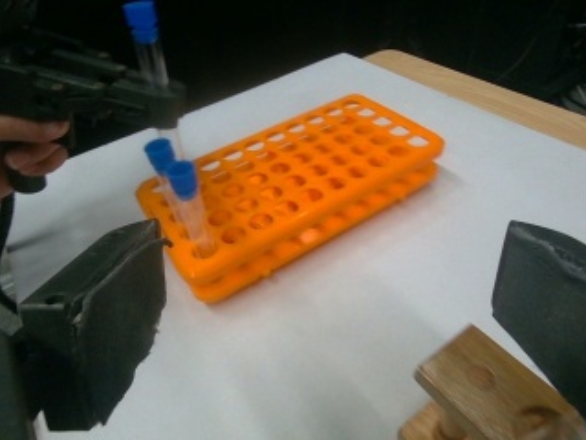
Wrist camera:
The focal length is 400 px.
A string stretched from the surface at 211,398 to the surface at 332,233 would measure 14.7 centimeters.
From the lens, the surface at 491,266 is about 29.8 centimeters away.
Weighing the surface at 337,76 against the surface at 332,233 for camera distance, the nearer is the surface at 332,233.
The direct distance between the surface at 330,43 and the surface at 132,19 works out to 135.0 centimeters.
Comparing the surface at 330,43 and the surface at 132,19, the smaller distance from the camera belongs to the surface at 132,19.
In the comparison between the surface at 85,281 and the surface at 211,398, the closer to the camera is the surface at 85,281.
